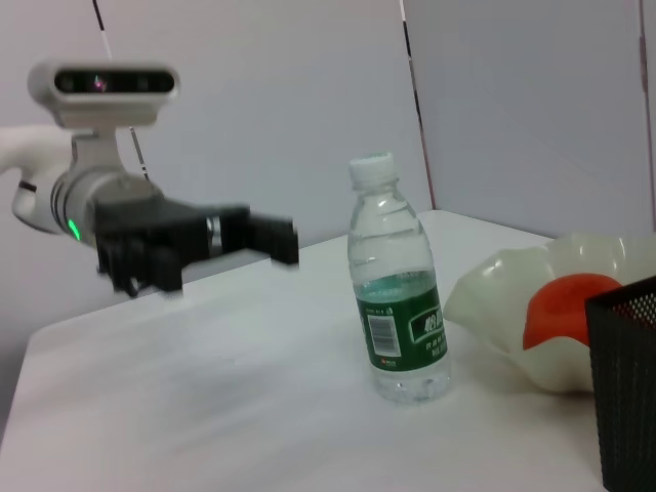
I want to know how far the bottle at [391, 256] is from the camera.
Depth: 0.421 m.
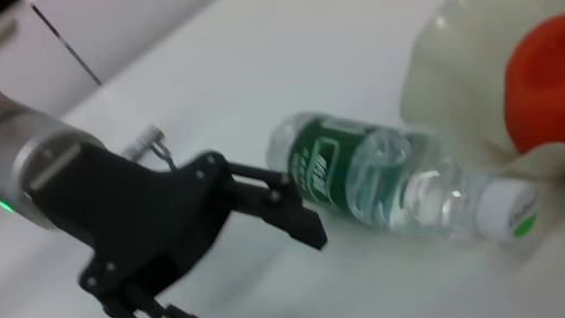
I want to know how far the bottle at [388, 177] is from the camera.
Depth: 0.366 m.
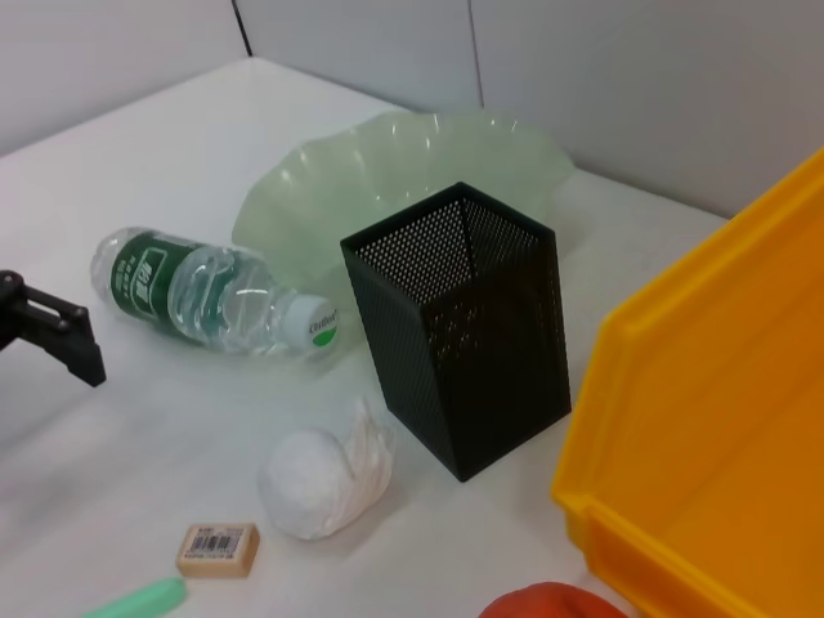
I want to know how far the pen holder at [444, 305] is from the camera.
Depth: 0.315 m.
